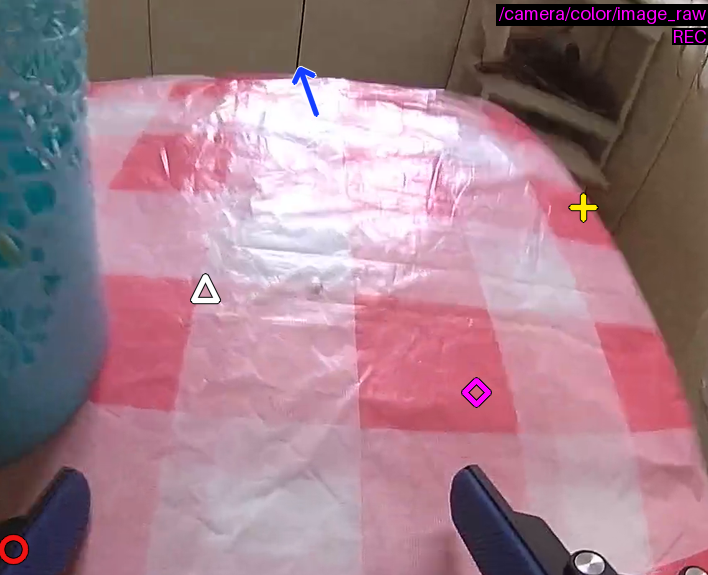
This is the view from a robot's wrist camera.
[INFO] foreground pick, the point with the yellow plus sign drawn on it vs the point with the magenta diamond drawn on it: the point with the magenta diamond drawn on it
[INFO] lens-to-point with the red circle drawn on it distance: 2in
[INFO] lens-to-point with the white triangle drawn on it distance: 6in
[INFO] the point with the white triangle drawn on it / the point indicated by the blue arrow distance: 39in
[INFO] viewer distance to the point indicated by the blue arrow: 38in
